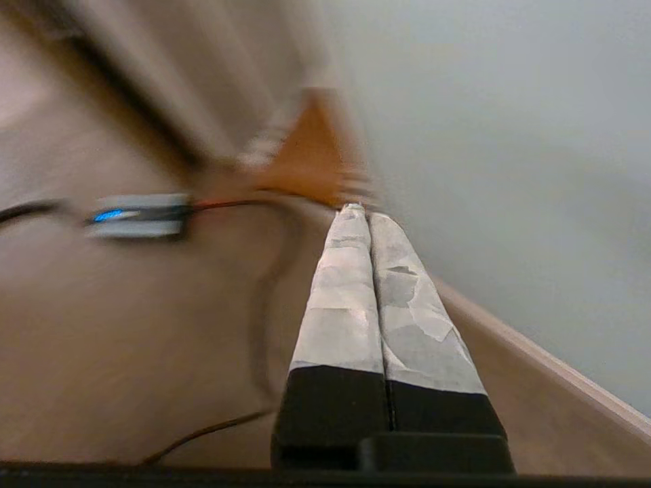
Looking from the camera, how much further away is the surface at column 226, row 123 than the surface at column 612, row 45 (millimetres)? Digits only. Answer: 701
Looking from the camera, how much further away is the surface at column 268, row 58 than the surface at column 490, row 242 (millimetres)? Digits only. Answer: 376
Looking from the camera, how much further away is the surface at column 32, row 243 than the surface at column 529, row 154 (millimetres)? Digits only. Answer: 848
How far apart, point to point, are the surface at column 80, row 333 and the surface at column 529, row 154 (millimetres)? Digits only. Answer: 1039
